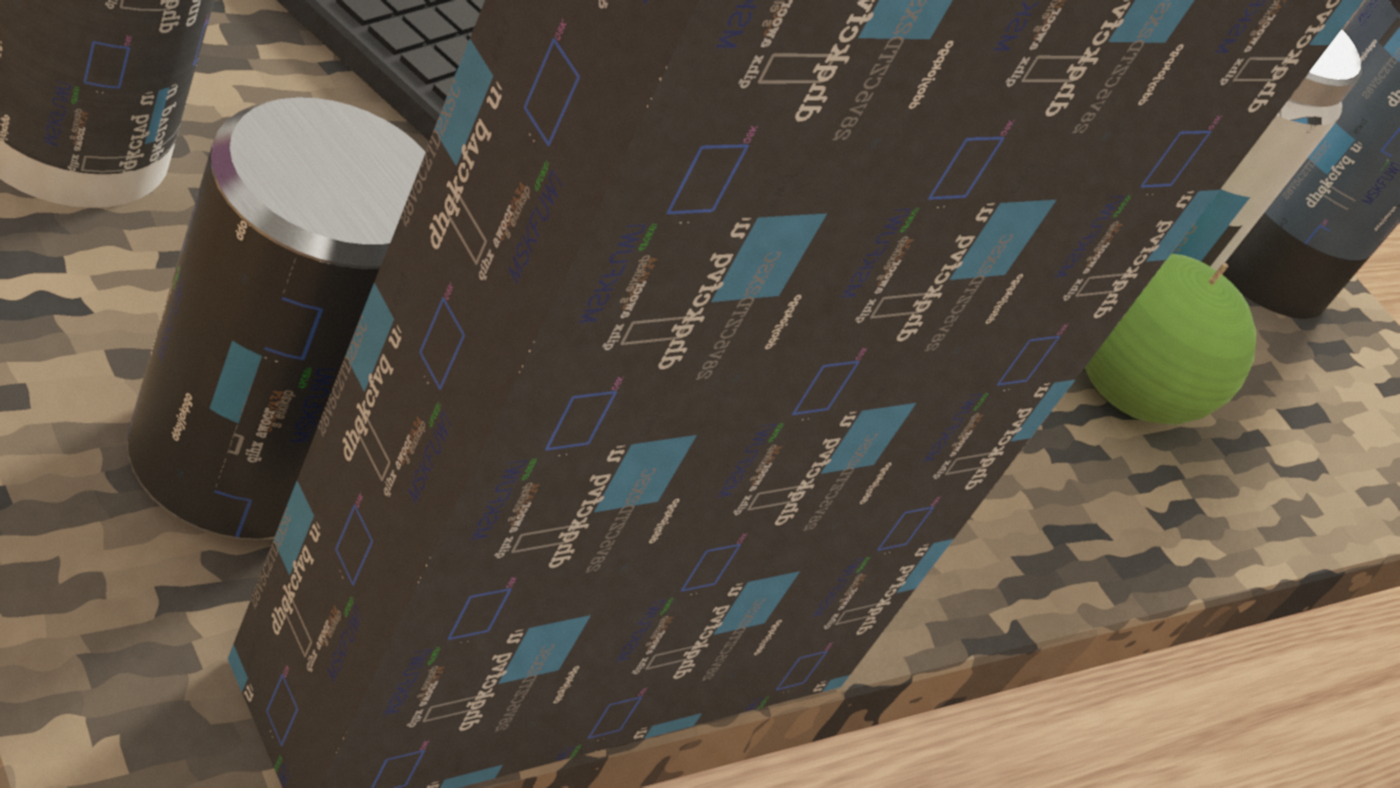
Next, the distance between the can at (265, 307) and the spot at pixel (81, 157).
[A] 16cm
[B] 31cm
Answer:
A
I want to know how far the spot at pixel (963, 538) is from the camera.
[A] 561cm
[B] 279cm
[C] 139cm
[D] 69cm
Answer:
D
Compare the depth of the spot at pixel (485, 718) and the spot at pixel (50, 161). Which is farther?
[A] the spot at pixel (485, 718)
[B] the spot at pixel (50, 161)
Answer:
B
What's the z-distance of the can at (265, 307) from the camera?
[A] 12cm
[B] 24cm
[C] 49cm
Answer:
C
